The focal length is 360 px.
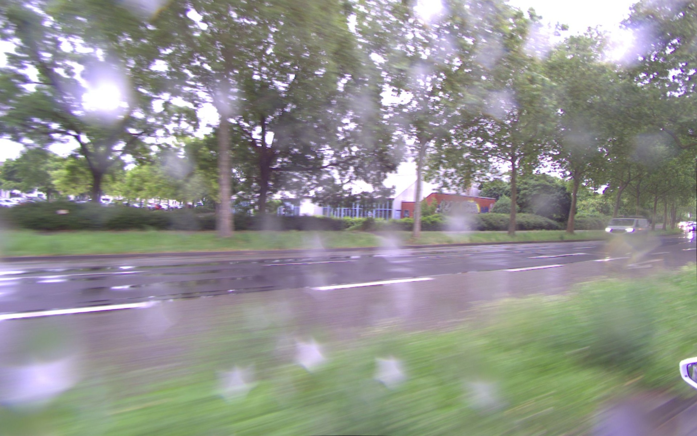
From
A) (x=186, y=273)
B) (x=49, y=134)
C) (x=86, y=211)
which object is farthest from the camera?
(x=49, y=134)

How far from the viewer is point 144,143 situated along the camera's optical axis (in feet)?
103

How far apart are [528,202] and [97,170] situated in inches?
1900

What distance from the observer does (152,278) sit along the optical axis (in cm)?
750

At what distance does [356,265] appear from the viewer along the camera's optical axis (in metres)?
9.99

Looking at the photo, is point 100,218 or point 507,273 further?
point 100,218

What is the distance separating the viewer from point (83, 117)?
837 inches

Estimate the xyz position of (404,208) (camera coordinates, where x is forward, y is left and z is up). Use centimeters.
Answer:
(4509, -670, 147)

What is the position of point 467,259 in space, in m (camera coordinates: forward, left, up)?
(11.92, -3.86, -1.25)

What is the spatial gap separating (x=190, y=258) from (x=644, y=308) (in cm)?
1077

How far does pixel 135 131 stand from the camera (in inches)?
1125

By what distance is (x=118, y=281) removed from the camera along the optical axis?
23.7 ft

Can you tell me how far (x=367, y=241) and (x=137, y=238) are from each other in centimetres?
986

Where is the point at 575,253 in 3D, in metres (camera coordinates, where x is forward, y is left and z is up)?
(14.90, -9.33, -1.30)

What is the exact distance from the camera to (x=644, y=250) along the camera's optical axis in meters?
17.2

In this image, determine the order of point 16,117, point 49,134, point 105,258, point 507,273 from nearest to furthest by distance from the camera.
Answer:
point 507,273 < point 105,258 < point 16,117 < point 49,134

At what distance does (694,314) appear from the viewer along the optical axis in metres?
4.34

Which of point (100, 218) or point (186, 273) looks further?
point (100, 218)

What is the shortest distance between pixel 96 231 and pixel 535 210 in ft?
163

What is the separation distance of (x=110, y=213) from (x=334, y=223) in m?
14.1

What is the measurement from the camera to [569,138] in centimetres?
2438

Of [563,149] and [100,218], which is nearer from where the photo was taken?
[100,218]

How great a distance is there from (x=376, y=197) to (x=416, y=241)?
38.7 ft
